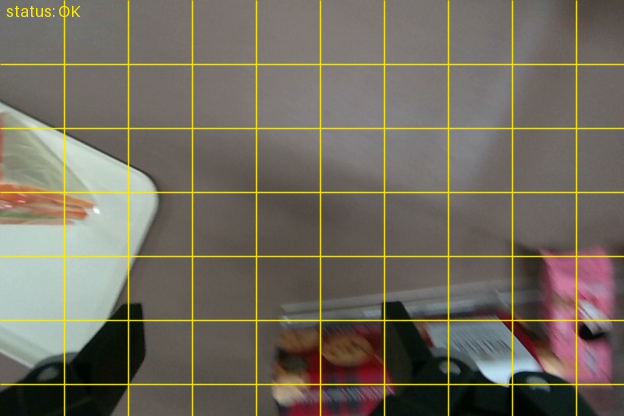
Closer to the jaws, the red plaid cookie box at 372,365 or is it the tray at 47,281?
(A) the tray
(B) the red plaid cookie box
(B)

